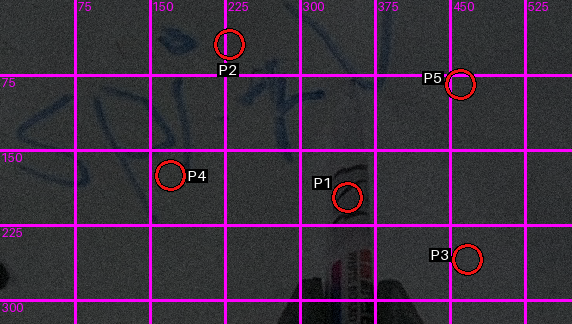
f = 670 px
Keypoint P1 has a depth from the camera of 15.3 centimetres.
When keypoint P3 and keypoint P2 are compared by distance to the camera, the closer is keypoint P2.
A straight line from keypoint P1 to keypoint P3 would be 11.5 centimetres long.
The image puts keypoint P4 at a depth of 23.9 centimetres.
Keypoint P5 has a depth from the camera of 19.8 centimetres.
